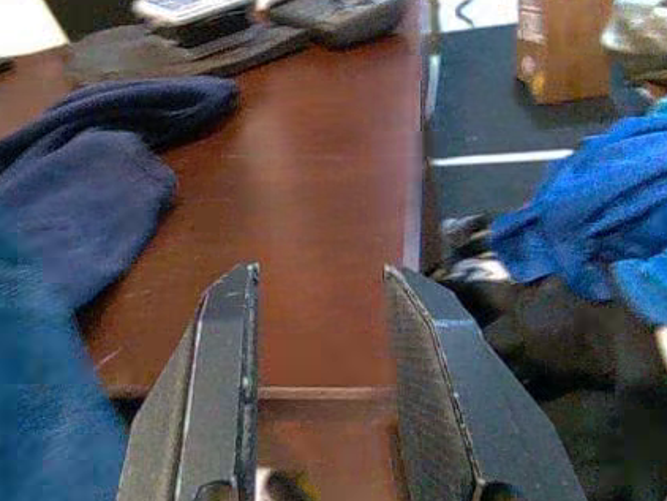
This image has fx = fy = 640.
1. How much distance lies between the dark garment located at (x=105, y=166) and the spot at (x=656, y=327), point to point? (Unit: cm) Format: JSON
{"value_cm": 31.6}
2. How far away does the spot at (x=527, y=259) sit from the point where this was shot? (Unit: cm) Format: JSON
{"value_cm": 42.5}
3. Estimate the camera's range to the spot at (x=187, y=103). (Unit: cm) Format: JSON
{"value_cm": 47.4}
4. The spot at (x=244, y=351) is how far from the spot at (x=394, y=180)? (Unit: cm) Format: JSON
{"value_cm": 30.6}
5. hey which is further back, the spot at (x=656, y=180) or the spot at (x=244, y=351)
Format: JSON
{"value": "spot at (x=656, y=180)"}
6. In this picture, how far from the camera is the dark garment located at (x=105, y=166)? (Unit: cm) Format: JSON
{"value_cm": 37.2}
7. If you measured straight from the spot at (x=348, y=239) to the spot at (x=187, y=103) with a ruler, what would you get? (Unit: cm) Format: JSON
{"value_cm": 21.1}
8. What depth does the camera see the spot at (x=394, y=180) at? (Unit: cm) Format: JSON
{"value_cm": 38.0}
